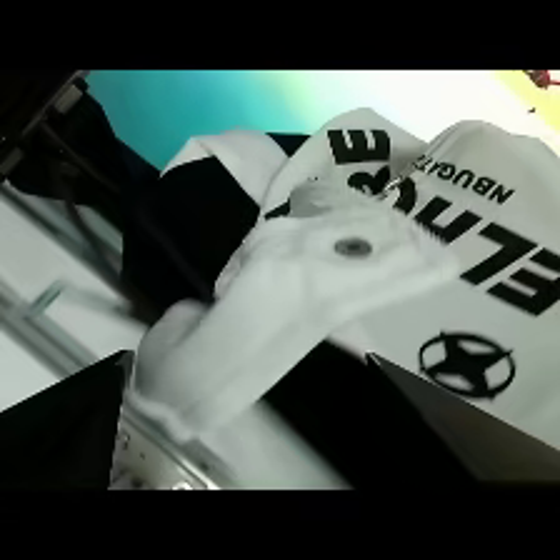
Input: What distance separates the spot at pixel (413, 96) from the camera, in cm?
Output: About 39.6 centimeters.
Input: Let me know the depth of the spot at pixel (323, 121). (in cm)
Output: It's 41.7 centimeters away.
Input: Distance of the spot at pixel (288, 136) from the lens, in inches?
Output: Maybe 16.7 inches.
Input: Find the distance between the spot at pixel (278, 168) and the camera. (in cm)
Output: Approximately 42.5 centimeters.
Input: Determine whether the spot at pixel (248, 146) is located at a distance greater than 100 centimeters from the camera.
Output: no
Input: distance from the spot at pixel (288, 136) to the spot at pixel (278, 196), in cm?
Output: Close to 4.8 centimeters.
